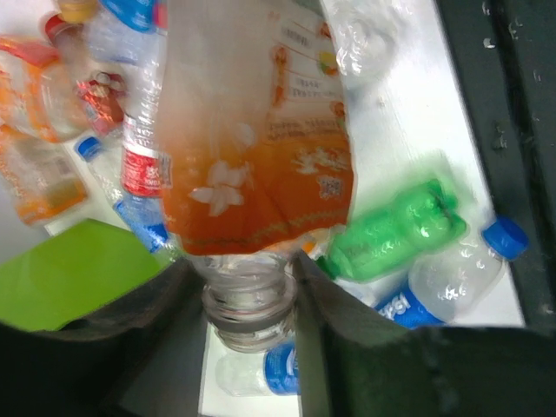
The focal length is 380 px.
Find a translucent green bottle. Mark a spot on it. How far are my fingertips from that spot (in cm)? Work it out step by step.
Where the fingertips would meet: pixel (251, 256), depth ≈ 14.9 cm
Translucent green bottle: pixel (408, 228), depth ≈ 30.9 cm
Ahead = object depth - fingertip depth = 30.9 - 14.9 = 16.0 cm
Right of the fingertips ≈ 12.4 cm
Down from the fingertips ≈ -0.5 cm
Straight-line distance = √(ahead² + right² + down²) = √(16.0² + 12.4² + (-0.5)²) = 20.2 cm
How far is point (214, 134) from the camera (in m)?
0.08
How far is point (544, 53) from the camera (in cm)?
25.4
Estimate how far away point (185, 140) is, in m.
0.08
